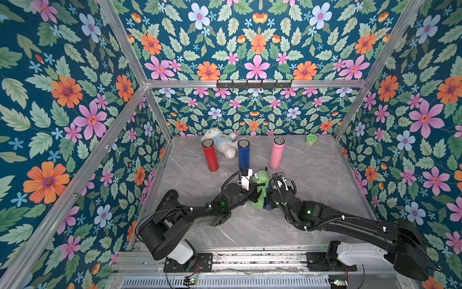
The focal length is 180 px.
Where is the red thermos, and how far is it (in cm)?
(209, 147), 89.0 cm
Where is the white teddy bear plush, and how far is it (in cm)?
(225, 143), 107.8 cm
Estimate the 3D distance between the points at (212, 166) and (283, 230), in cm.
51.2
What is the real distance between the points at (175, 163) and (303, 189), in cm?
77.8
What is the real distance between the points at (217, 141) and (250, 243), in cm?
59.3
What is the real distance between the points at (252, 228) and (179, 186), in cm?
46.3
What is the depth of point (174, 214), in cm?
50.5
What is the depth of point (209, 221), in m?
0.591
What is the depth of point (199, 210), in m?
0.555
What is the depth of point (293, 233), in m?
0.832
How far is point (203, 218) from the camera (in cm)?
54.4
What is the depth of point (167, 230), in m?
0.450
